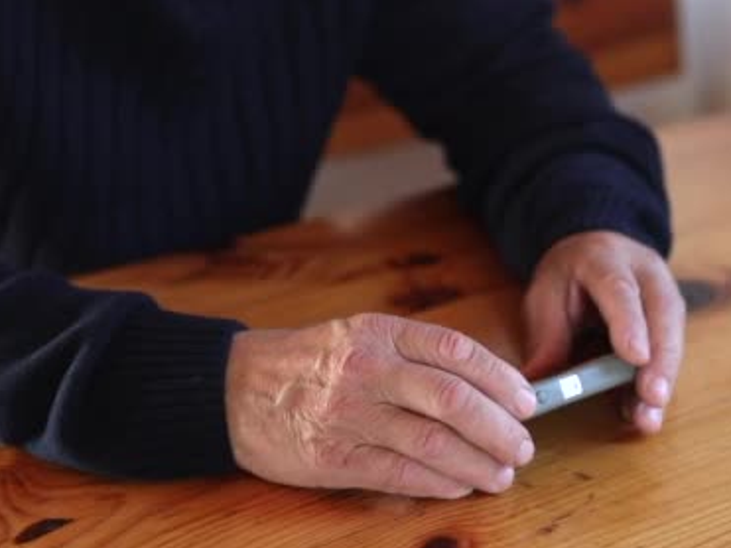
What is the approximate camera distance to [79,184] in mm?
1026

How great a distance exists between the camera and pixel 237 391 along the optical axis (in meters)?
0.70

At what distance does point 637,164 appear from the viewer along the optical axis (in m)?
0.94

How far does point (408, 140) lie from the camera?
66.2 inches

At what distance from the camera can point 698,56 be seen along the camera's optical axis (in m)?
1.78

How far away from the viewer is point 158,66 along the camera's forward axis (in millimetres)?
1002

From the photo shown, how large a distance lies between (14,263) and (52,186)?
0.09 m

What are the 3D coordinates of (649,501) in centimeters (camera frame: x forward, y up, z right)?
(63, -11, 14)

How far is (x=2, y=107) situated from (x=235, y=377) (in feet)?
1.26

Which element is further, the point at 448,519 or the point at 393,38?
the point at 393,38

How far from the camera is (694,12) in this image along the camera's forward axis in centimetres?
177

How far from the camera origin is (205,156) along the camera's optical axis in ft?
3.50

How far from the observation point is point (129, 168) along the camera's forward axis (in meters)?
1.03

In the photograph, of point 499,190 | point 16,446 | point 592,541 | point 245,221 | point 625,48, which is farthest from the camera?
point 625,48

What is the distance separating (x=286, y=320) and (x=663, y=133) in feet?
1.56

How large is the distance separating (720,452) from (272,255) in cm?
42

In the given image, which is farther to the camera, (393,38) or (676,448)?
(393,38)

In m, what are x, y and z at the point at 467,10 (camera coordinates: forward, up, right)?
(1.05, 0.22, 0.08)

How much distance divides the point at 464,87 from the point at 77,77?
32 cm

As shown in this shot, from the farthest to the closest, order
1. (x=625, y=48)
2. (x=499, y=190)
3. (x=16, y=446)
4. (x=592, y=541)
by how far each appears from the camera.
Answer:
(x=625, y=48) > (x=499, y=190) > (x=16, y=446) > (x=592, y=541)

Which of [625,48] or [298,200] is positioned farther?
[625,48]

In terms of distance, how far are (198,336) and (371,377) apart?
11 centimetres

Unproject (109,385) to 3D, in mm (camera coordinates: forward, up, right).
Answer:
(693, -60, -138)
